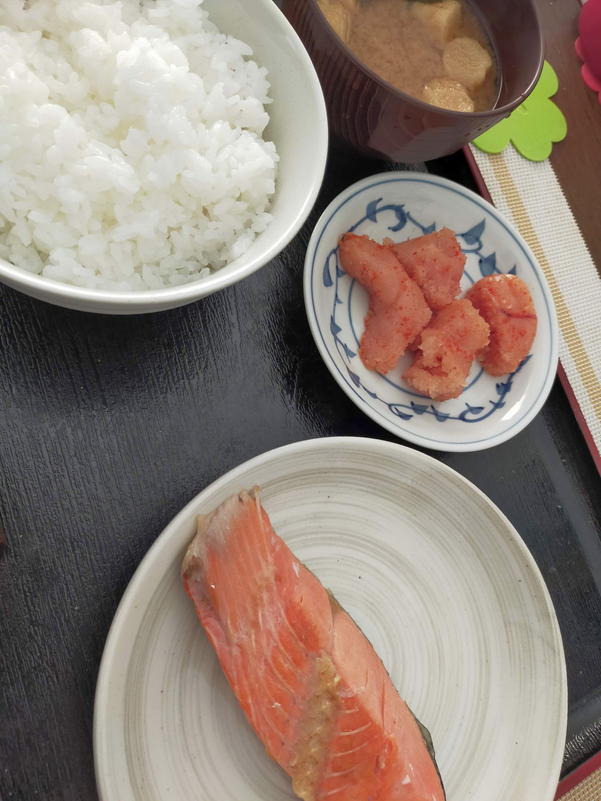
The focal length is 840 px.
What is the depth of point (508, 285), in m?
0.307
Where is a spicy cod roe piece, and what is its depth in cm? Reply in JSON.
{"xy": [505, 321], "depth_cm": 30.1}
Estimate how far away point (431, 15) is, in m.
0.288
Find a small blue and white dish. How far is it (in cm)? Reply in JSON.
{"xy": [350, 307], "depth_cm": 29.6}
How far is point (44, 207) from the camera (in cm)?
23.0
